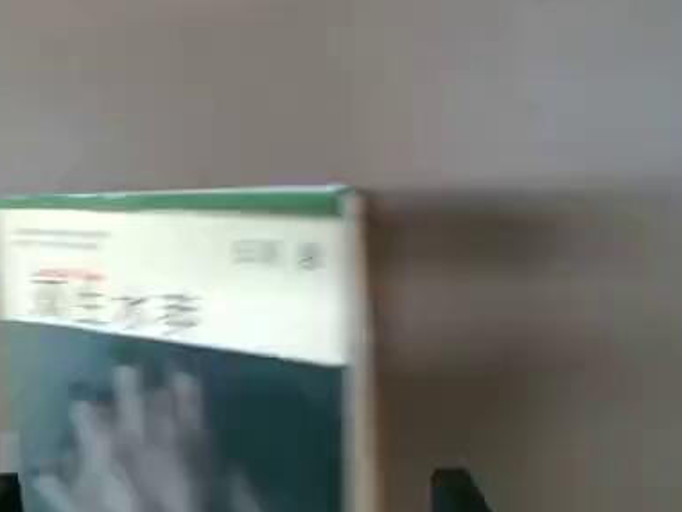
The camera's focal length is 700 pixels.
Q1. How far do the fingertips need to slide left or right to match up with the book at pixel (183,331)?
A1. left 2.6 centimeters

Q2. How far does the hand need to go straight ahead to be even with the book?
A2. about 11.5 centimeters

